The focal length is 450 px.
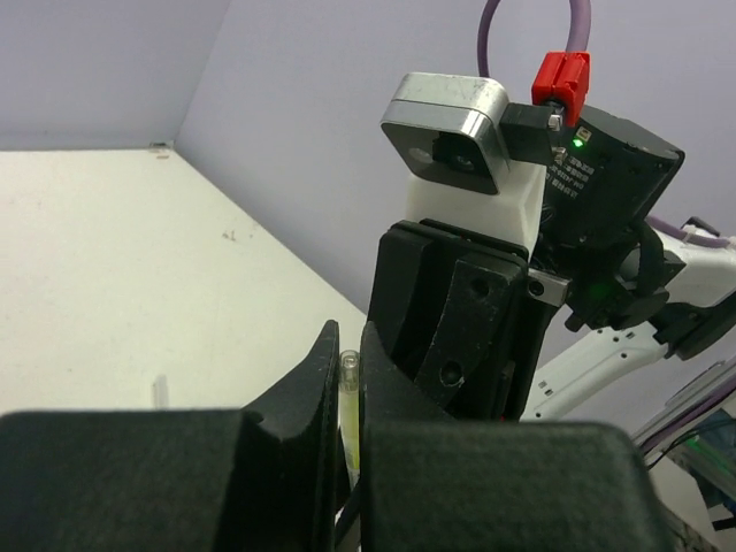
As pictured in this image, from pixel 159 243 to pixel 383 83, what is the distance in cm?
44.3

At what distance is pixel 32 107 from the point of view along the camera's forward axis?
0.65 metres

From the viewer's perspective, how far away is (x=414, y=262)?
0.578 ft

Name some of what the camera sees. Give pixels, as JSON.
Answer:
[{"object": "pen", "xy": [347, 385]}]

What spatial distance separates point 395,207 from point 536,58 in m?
0.32

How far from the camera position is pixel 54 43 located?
61.9 centimetres

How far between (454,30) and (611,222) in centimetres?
59.0

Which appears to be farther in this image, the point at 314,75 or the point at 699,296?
the point at 314,75

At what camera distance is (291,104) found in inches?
32.46

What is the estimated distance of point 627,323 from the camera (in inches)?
10.86

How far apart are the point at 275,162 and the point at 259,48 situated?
0.21 metres

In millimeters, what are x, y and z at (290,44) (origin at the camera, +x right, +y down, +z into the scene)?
(-152, -421, 797)

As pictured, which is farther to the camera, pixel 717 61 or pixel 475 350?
pixel 717 61

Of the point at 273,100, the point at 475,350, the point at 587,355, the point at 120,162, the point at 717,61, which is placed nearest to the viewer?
the point at 475,350

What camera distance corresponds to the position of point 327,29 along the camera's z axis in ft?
2.51

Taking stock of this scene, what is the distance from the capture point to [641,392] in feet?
2.36

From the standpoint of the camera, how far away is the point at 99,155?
745mm

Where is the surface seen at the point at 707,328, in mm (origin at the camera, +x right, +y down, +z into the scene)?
(327, 48, 436)
